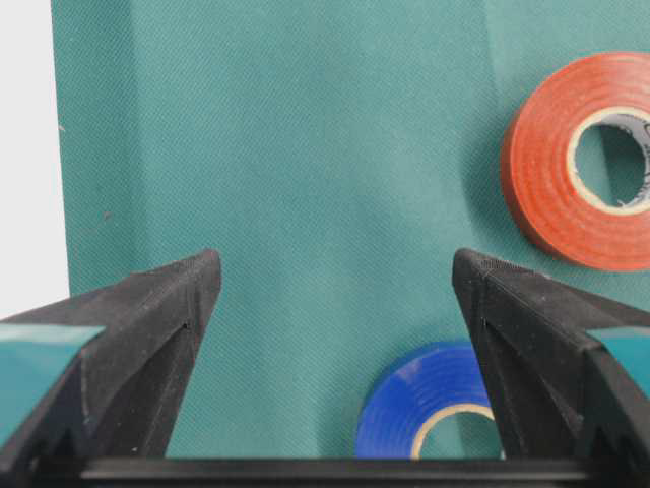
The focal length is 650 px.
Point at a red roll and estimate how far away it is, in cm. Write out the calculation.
Pixel: (549, 173)
Opposite edges: (575, 60), (575, 263)
Size in the image = 263 - 60 = 203 px
True size ≈ 6.8 cm
Depth = focal length · true size / size in the image = 650 · 6.8 / 203 = 21.8 cm
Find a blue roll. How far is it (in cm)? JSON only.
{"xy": [406, 407], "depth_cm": 21.3}
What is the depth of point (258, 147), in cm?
23.7
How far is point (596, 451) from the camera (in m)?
0.09
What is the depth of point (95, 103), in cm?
24.0
